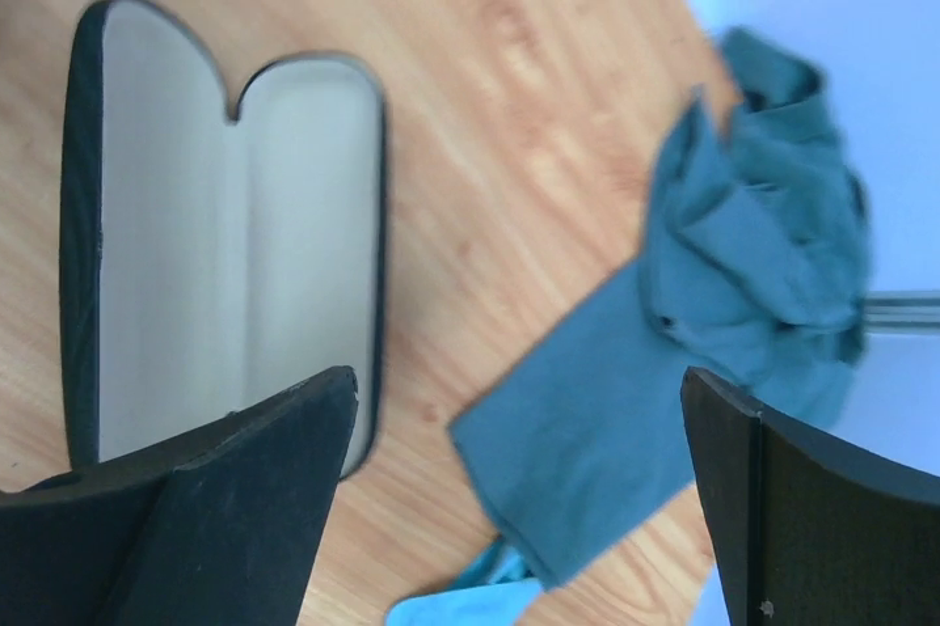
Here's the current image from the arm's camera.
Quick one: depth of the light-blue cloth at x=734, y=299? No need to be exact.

about 38 cm

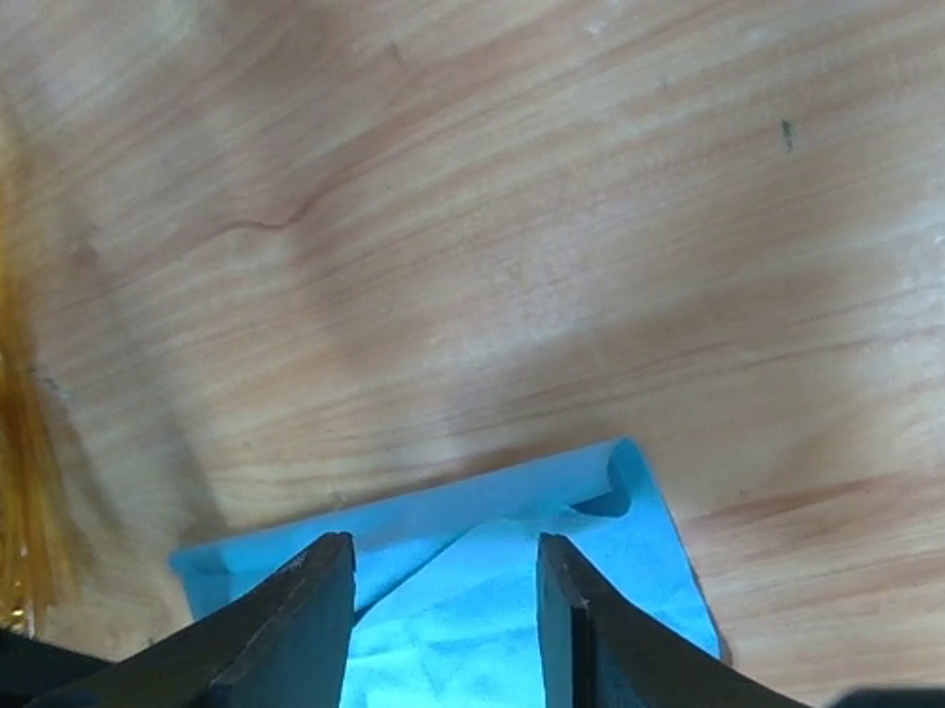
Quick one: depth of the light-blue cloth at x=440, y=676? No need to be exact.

about 20 cm

